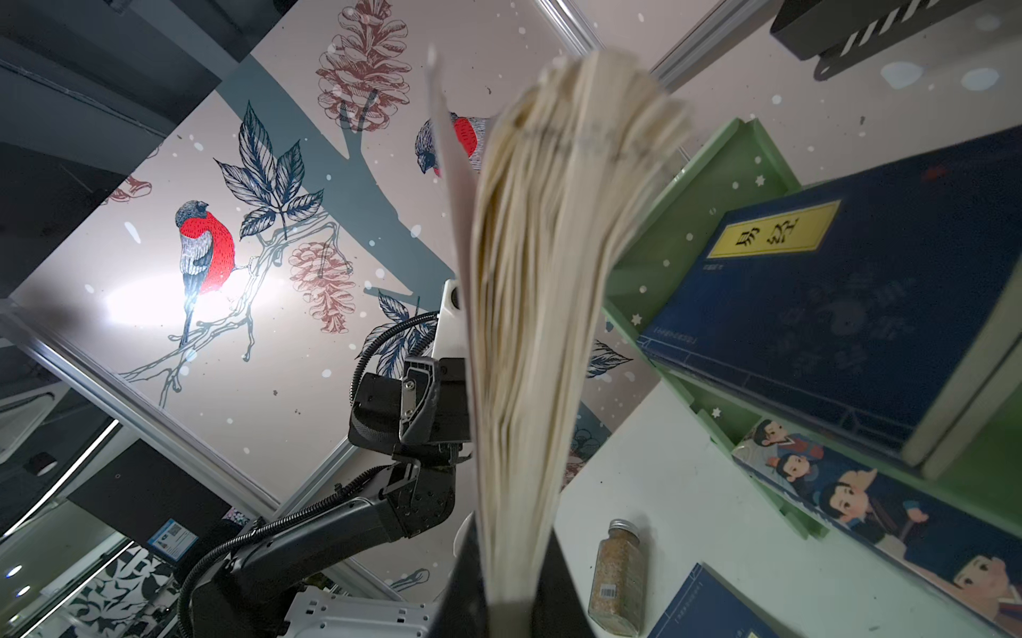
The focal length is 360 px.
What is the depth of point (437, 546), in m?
0.768
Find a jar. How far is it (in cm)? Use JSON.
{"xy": [619, 570], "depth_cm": 45.5}
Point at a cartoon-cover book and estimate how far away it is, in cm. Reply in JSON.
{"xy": [934, 541], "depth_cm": 20.3}
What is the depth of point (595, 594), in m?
0.451
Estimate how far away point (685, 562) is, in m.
0.451
